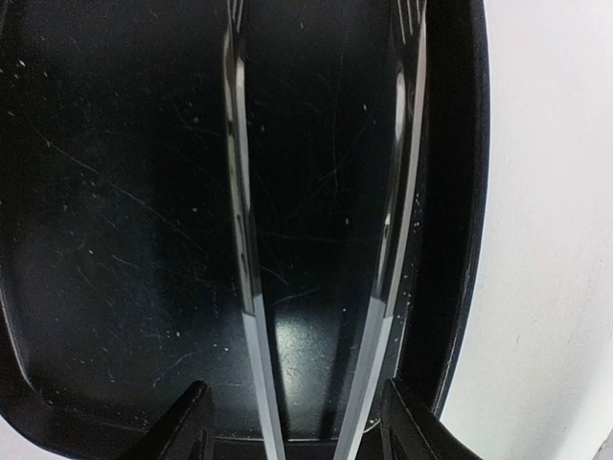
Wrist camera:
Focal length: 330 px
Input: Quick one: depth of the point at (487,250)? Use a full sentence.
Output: The depth of the point at (487,250) is 13.3 centimetres.
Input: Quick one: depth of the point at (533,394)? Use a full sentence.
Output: The depth of the point at (533,394) is 15.3 centimetres.
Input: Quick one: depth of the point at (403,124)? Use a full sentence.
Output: The depth of the point at (403,124) is 12.0 centimetres.
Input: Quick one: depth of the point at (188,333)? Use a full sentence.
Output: The depth of the point at (188,333) is 13.3 centimetres.
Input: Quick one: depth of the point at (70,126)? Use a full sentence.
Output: The depth of the point at (70,126) is 11.4 centimetres.
